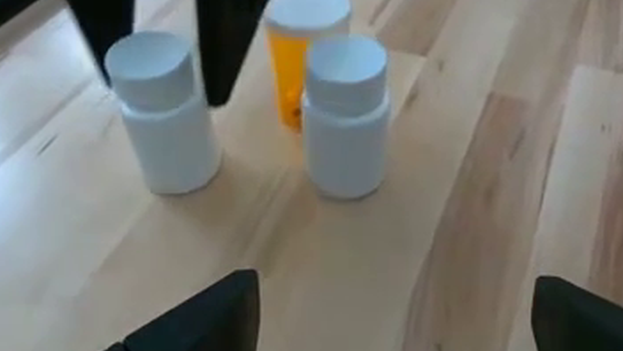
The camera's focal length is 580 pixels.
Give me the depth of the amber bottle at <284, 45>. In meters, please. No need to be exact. about 0.28 meters
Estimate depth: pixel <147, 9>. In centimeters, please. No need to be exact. about 41 centimeters
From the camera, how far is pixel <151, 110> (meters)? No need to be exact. about 0.25 meters
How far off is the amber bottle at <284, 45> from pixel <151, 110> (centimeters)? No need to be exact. about 7 centimeters
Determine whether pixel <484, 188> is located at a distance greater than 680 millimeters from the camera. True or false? false
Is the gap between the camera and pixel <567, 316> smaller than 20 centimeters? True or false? true
